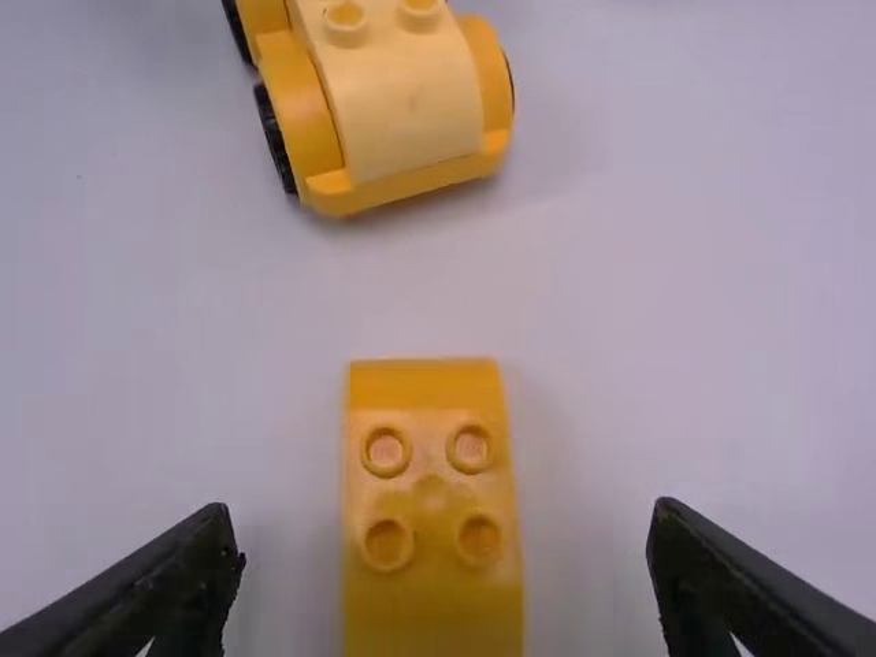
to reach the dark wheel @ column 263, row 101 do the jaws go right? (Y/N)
N
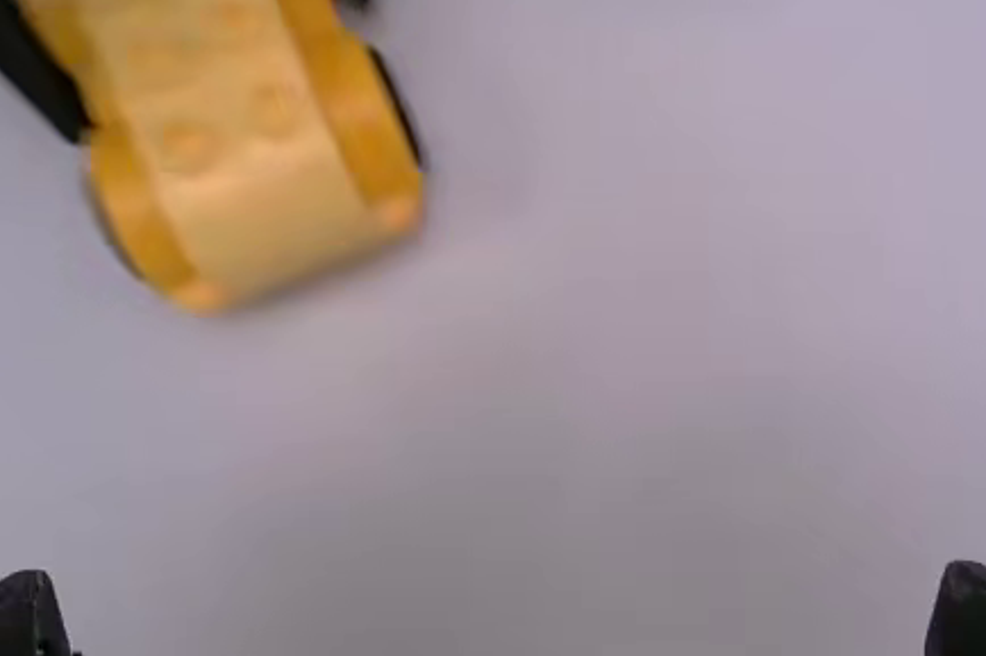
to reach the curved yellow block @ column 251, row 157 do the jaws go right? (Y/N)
N
